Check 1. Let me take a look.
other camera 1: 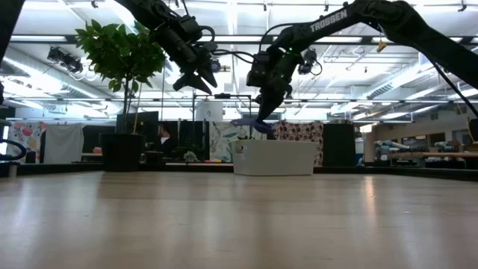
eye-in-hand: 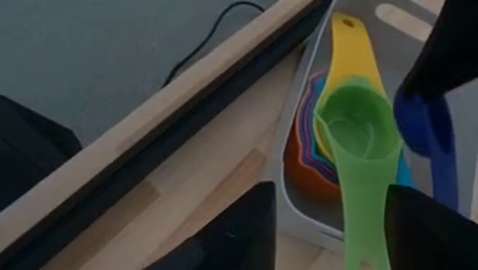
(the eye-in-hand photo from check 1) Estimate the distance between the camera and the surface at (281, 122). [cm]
35.8 cm.
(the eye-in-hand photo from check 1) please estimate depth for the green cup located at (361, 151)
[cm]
29.7 cm.
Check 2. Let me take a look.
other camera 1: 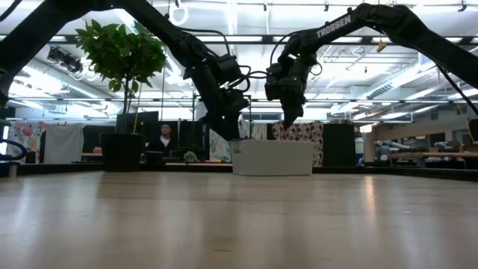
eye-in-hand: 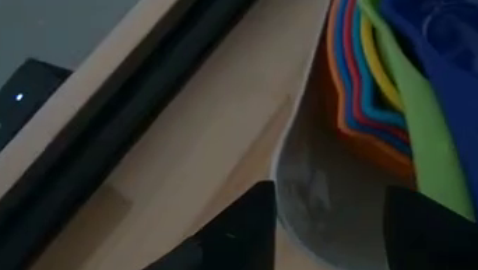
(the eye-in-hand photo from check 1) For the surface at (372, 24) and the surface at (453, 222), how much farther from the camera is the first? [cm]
29.8 cm.
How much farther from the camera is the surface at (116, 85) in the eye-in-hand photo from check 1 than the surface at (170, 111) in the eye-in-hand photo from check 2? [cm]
114.3 cm.
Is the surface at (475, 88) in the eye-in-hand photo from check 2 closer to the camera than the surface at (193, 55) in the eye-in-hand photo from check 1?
Yes.
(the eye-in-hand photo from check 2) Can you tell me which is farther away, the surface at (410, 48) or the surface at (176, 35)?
The surface at (176, 35).
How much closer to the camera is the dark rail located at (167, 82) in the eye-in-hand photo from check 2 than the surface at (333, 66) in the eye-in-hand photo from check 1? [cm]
12.5 cm.
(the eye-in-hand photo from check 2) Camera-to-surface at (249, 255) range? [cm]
7.0 cm.
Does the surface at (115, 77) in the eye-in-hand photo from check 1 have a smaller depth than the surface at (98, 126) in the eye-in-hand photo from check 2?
No.
